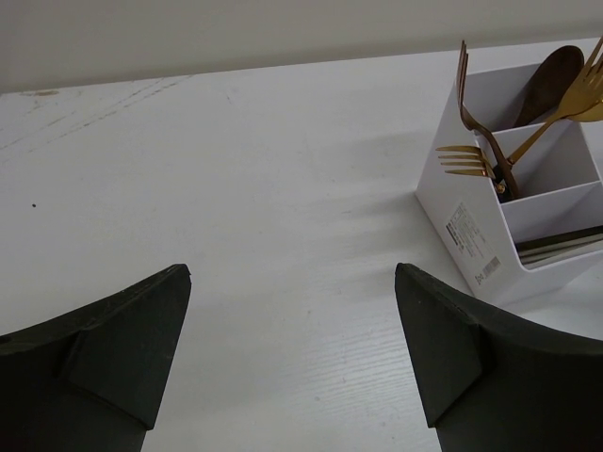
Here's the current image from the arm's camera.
1. How much more must the gripper move forward for its fingers to be level with the spoon located at column 557, row 71 (inches)? Leave out the unit.
7.8
2. In which direction and by how much should the end effector translate sideways to align with the spoon located at column 557, row 71 (inches)? Leave out the unit. Count right as positive.
8.1
3. In 3D, how far are the fingertips from the box located at column 462, row 226 (inches)? Leave out the unit.
8.7
